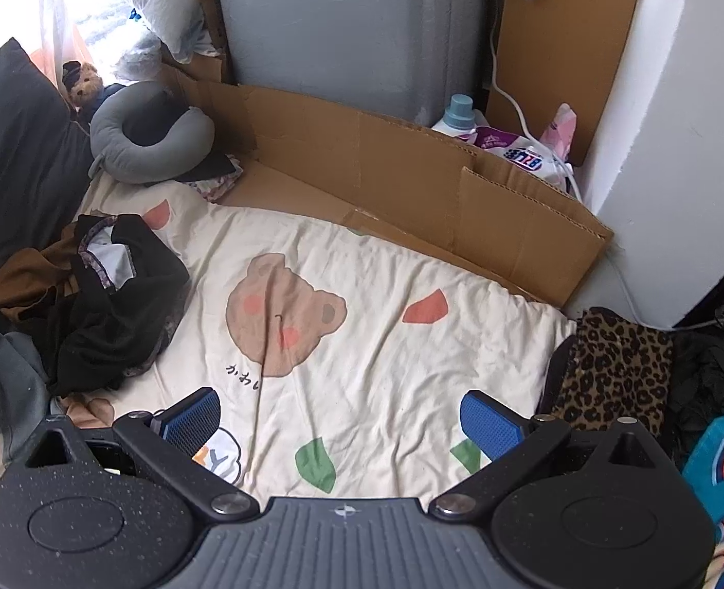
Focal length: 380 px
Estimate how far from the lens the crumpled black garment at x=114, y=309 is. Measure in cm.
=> 54.3 centimetres
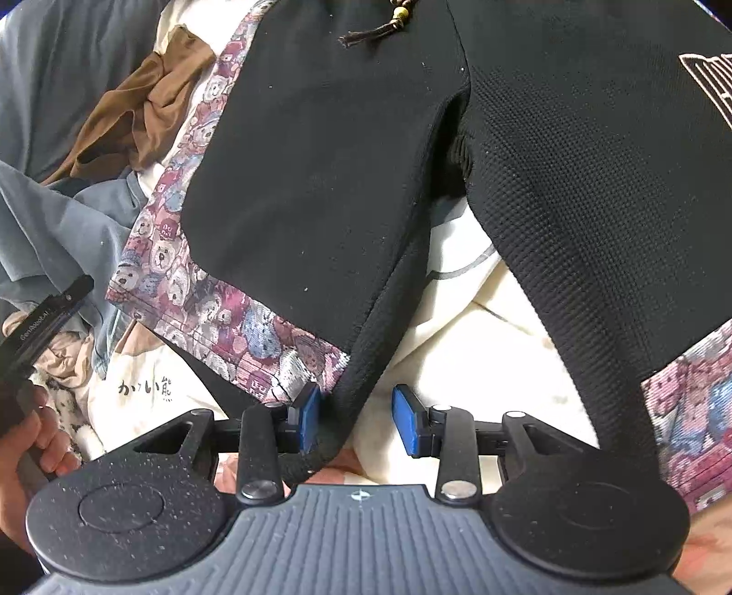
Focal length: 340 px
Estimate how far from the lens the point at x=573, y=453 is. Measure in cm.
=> 6.2 centimetres
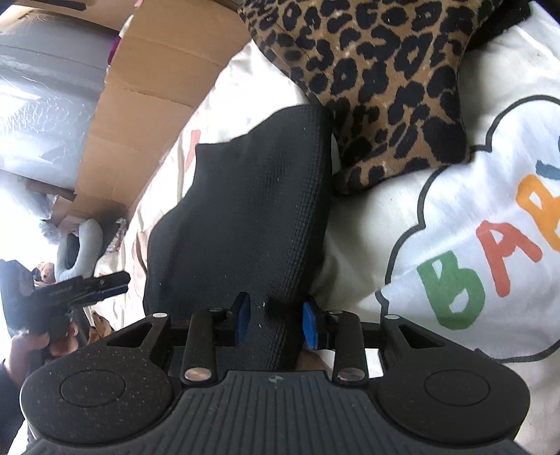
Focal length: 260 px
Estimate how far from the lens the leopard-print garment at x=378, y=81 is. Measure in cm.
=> 13.8 centimetres
